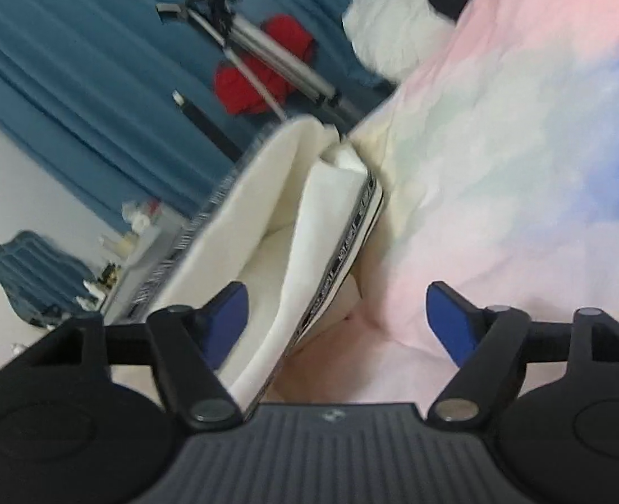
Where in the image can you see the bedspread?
(582, 95)
